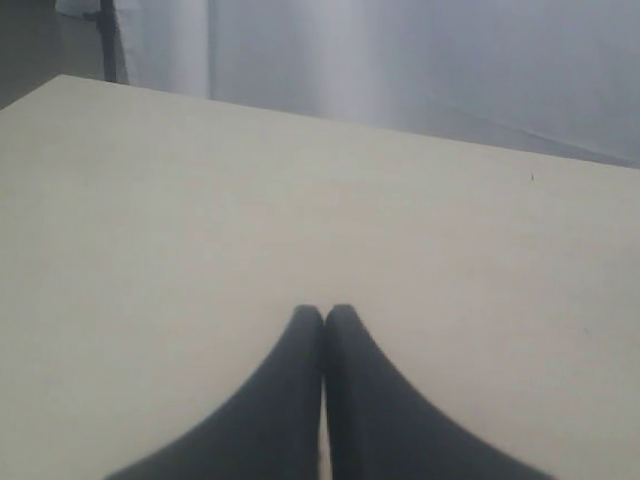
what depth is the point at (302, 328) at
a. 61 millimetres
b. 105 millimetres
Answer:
b
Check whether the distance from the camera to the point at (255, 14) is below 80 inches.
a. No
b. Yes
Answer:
b
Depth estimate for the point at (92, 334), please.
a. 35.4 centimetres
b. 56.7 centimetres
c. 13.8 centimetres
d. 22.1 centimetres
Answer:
a
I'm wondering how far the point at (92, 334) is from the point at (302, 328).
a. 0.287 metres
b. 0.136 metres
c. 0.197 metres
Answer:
a
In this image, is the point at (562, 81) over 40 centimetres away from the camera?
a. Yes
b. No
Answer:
a
